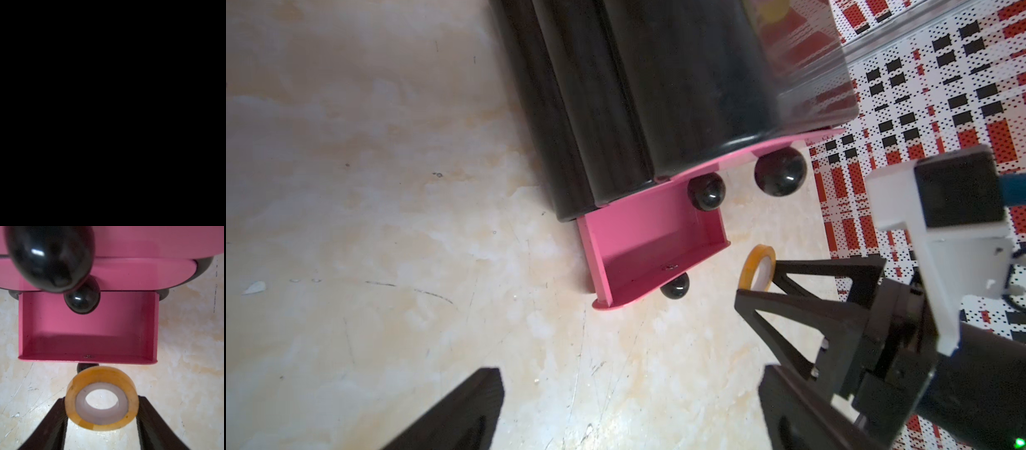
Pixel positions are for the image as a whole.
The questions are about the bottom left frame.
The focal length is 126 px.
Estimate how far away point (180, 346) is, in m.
0.201
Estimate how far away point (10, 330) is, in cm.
20.9
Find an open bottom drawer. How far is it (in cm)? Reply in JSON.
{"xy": [86, 327], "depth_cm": 18.5}
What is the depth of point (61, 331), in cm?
18.5
